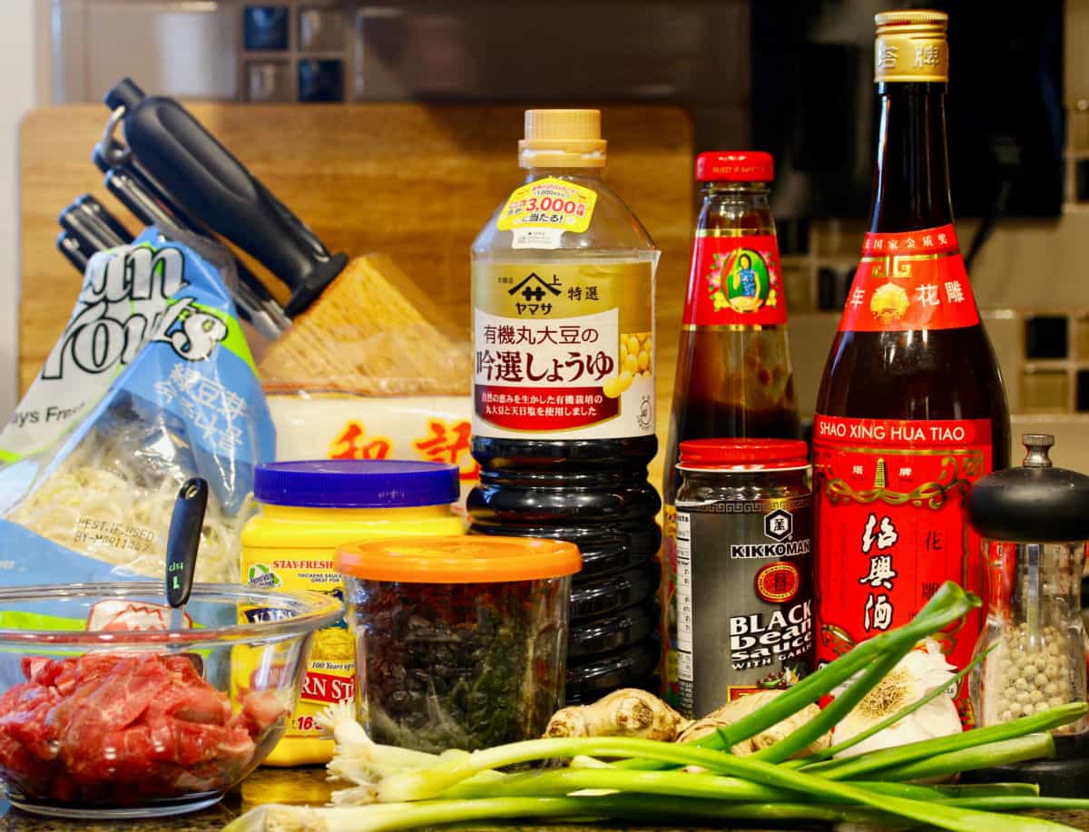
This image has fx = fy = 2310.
the shao xing hua tiao bottle located at 906,381 len: 300 millimeters
estimated width of the shao xing hua tiao bottle located at 906,381: 74 millimeters
the orange plastic lid located at 457,560 depth from viewpoint: 894 millimeters
max dimension of the orange plastic lid located at 457,560: 97 millimeters
real length of the ginger root located at 671,724: 112 millimeters
the yellow plastic container located at 310,553 width across: 90 millimeters
